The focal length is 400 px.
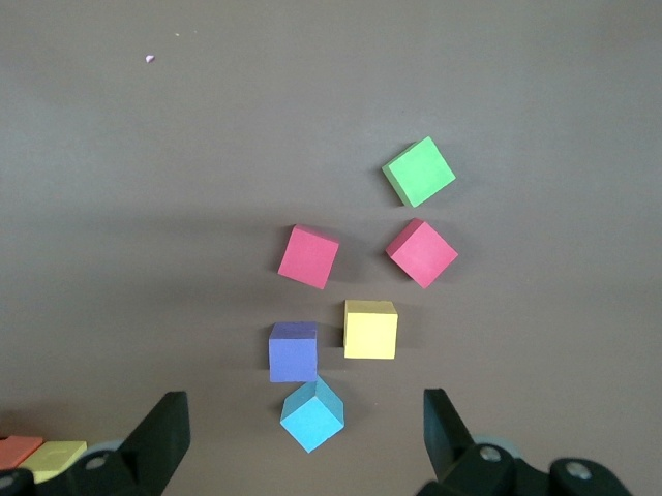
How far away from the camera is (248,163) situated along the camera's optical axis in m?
0.522

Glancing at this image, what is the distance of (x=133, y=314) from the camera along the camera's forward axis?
1.806ft

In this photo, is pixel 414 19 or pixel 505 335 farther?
pixel 505 335

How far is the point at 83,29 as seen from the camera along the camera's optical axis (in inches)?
19.45

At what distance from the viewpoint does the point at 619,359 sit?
56.6 centimetres

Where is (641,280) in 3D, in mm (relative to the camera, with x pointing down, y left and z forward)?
(43, -426, 548)

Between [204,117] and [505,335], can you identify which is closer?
[204,117]

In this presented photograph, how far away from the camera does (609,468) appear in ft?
1.945

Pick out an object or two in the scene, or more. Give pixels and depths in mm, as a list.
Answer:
- light blue block [312, 416]: 514 mm

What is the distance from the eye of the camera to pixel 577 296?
1.807ft

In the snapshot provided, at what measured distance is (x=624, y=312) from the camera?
21.84 inches

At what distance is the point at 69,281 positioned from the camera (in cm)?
54.2

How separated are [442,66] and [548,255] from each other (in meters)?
0.289

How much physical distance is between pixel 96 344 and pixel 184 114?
0.341 m

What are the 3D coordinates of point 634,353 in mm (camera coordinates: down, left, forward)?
(149, -429, 564)

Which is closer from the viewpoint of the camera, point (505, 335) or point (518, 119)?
point (518, 119)

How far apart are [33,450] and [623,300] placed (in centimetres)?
85.0

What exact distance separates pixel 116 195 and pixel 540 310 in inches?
23.49
